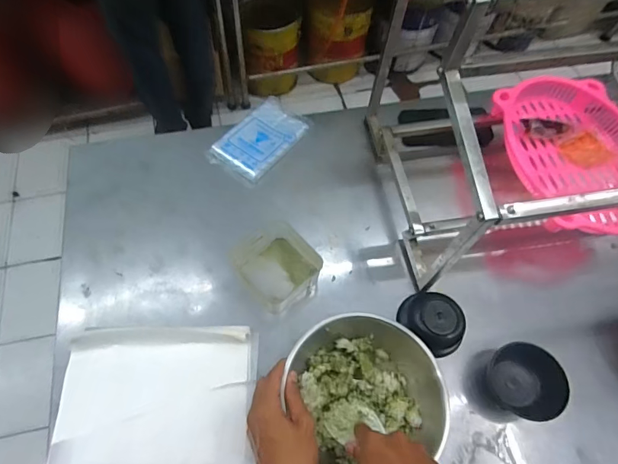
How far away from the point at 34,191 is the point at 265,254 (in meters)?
1.53

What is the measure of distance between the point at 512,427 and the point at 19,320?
1.60 metres

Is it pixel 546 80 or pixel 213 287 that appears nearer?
pixel 213 287

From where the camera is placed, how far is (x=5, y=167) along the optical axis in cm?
173.8

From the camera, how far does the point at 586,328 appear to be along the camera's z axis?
1.995 feet

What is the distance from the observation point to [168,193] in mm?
648

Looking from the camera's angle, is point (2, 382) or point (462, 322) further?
point (2, 382)

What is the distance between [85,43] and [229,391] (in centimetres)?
172.5

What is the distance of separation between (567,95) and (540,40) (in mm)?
1757

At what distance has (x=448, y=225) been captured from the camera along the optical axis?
0.59m

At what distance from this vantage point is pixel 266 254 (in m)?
0.62

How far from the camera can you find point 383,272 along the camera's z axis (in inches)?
24.79

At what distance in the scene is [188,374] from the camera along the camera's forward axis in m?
0.54

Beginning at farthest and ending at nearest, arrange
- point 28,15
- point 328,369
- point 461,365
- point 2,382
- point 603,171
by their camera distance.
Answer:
1. point 28,15
2. point 2,382
3. point 603,171
4. point 461,365
5. point 328,369

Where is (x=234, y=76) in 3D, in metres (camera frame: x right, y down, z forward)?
(-0.316, -0.652, 1.660)

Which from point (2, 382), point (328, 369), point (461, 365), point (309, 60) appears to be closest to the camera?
point (328, 369)

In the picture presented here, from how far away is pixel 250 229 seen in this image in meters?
0.64

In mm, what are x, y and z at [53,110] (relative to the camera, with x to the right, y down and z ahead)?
(-1159, -550, 1735)

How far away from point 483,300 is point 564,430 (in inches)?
7.26

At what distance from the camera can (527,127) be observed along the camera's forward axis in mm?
676

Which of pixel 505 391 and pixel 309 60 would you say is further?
pixel 309 60

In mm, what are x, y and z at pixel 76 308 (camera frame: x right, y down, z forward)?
(-338, 111, 558)

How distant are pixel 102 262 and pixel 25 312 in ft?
3.75
